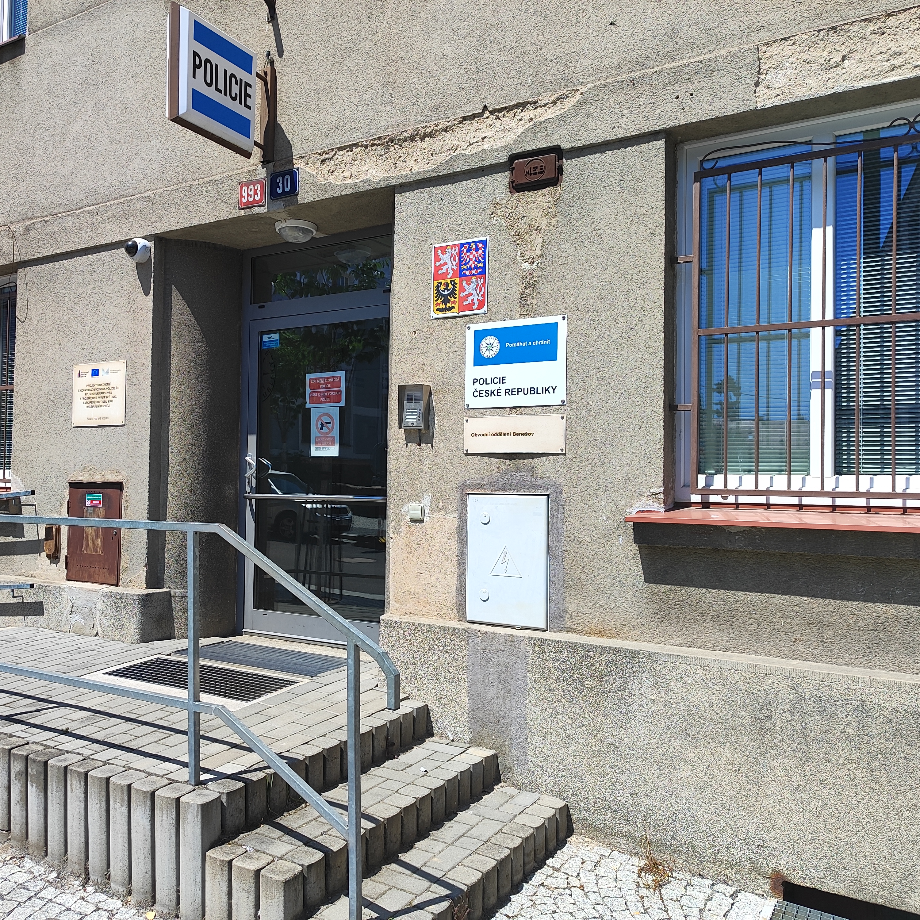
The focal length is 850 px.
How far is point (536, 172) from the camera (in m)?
3.895
